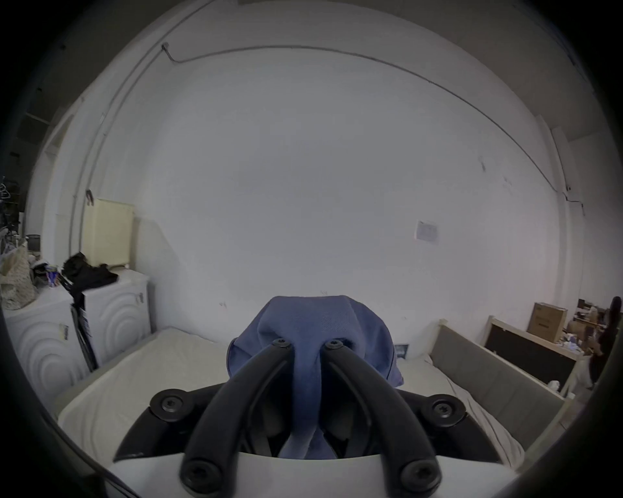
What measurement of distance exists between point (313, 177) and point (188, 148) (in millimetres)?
977

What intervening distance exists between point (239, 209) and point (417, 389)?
1.54m

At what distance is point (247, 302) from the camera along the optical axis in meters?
1.10

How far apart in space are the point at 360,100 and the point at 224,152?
42.92 inches

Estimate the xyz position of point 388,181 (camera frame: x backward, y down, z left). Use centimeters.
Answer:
(-112.2, -45.9, -51.6)

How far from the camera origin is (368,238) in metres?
1.13

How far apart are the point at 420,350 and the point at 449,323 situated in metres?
0.34

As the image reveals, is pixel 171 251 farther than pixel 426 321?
No

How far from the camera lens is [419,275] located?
45.59 inches

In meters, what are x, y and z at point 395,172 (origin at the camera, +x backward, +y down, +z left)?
(-1.123, -0.535, -0.579)

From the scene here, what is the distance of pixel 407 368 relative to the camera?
3.284 feet

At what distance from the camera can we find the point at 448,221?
115.7 centimetres

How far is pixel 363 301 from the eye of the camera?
1142 millimetres

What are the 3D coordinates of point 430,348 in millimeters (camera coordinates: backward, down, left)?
(-1110, 769, -924)

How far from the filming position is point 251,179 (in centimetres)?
107.5

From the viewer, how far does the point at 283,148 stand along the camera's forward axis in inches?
42.25

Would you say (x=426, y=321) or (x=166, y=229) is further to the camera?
(x=426, y=321)

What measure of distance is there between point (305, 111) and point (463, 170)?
1.40m

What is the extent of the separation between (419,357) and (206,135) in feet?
7.67

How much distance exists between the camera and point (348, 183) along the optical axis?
1.11m
